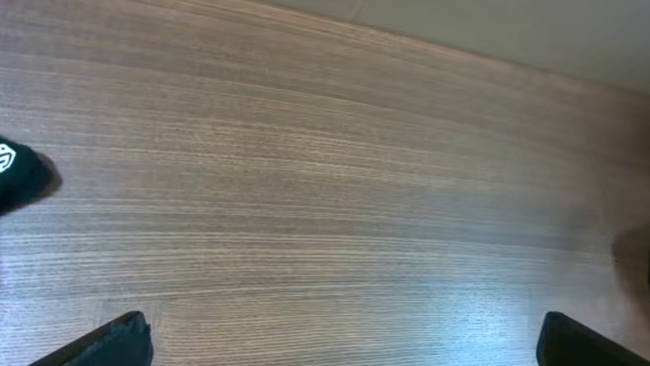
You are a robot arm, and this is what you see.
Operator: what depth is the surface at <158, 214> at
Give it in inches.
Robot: 12.2 inches
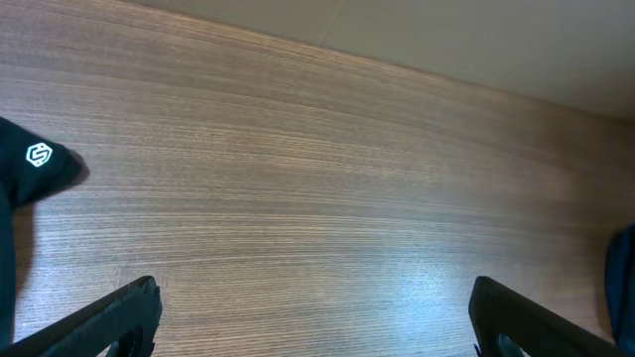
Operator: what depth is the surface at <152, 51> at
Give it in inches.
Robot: 13.6 inches
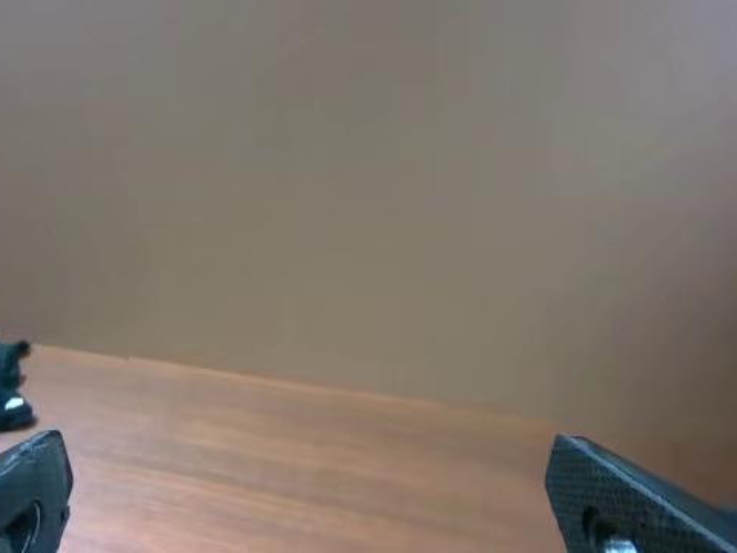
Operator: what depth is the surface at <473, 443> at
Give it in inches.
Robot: 22.0 inches
